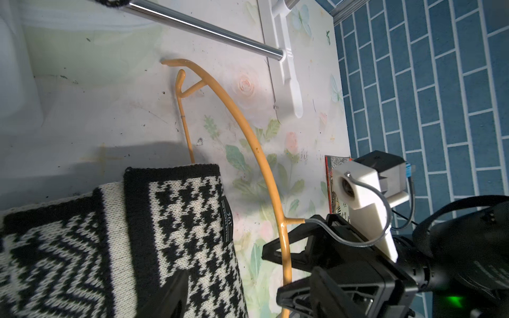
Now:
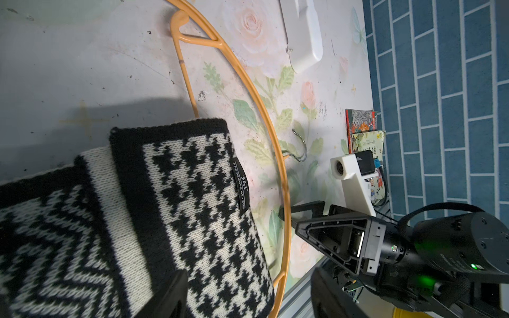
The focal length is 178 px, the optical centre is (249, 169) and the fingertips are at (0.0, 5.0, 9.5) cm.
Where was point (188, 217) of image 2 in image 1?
[178, 245]
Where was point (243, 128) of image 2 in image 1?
[232, 169]
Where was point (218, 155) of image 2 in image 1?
[209, 194]
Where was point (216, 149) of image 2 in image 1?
[208, 189]
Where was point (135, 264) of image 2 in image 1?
[126, 284]
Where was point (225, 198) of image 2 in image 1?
[211, 231]
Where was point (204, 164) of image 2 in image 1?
[196, 201]
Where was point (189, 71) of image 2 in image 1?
[191, 122]
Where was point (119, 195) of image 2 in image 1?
[123, 222]
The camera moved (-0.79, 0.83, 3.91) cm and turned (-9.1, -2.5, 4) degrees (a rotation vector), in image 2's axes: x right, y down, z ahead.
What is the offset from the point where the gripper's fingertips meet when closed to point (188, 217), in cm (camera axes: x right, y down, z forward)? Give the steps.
In image 1: (178, 245)
Lens distortion: small
Corrected for the turn = (178, 245) rotated by (9.1, 2.5, -4) degrees = (194, 217)
Disparity in x = 194 - 188 = 6 px, too small to triangulate
Depth by eye: about 15.6 cm
Right of the camera: about -5.3 cm
Down from the camera: about 3.9 cm
From the fingertips = (right, down, depth) - fingertips = (-5.3, 3.9, 15.6) - (0.0, 5.0, 9.5) = (-5.3, -1.1, 6.1) cm
Between the fingers? no
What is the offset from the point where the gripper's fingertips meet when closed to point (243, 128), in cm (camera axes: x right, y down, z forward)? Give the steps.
In image 1: (232, 169)
Lens distortion: small, but non-square pixels can throw off triangulation
Depth by eye: about 24.9 cm
Right of the camera: about -0.8 cm
Down from the camera: about -5.4 cm
From the fingertips = (right, down, depth) - fingertips = (-0.8, -5.4, 24.9) - (0.0, 5.0, 9.5) = (-0.8, -10.4, 15.4) cm
Between the fingers? no
